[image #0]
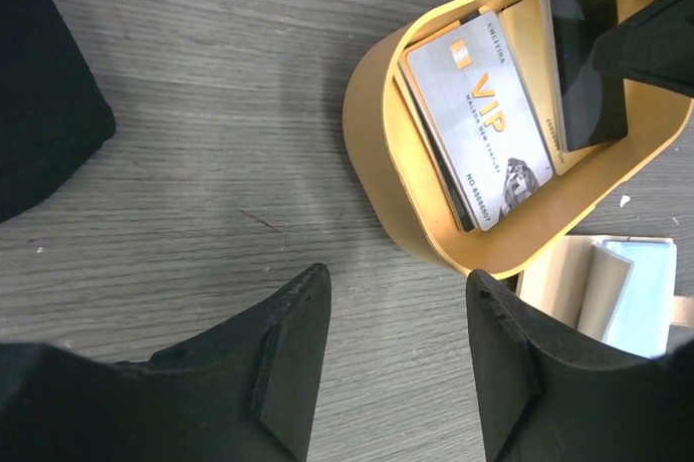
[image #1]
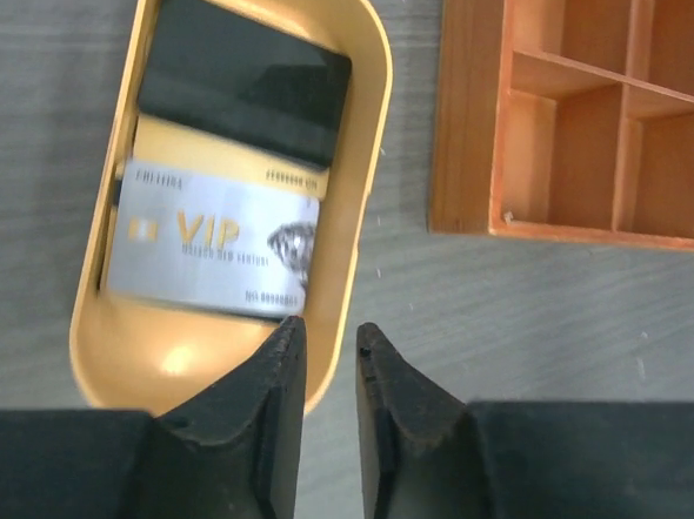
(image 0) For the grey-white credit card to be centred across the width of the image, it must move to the left.
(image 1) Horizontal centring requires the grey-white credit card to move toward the right.
